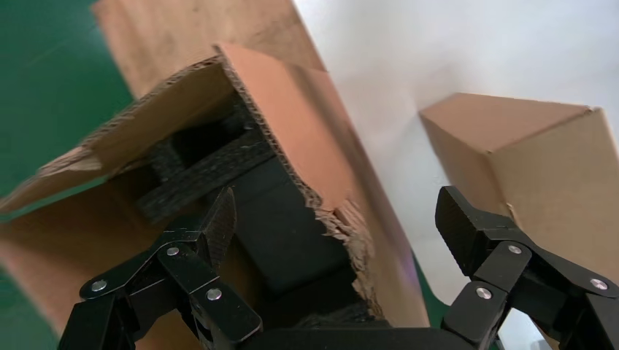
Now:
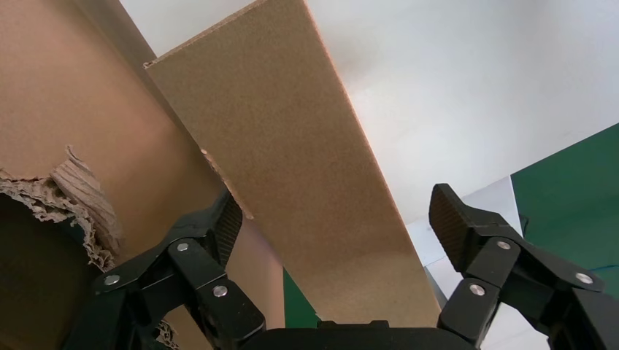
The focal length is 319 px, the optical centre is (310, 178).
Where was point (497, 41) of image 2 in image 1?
out of view
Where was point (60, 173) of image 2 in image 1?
[343, 208]
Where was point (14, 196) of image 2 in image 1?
[326, 221]
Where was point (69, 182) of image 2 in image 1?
[348, 214]
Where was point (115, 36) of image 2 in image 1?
[320, 107]
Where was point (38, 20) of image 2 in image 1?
[299, 103]
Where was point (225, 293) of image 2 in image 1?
on the gripper
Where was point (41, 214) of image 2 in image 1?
[337, 234]
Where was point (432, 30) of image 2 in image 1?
[593, 100]
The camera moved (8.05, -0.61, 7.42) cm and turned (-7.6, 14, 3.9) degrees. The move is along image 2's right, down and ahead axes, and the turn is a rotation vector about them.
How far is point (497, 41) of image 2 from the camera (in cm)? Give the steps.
Match in image 1: out of view, so can't triangulate
Estimated depth ≈ 28.1 cm
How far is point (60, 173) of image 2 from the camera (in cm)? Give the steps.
Match in image 1: (343, 208)
Lens distortion: small
Corrected for the turn = (343, 208) rotated by (7.6, -14, -3.9) degrees = (265, 166)
Disparity in x = 265 − 60 = 205 px
Pixels from centre = 265 − 310 = -45 px
Depth = (focal length × move right − pixels from centre × move ahead) ÷ disparity = (319 × 8.05 − (-45) × 7.42) ÷ 205 = (2567.95 − (-333.9)) ÷ 205 = 2901.85 ÷ 205 = 14.2 cm
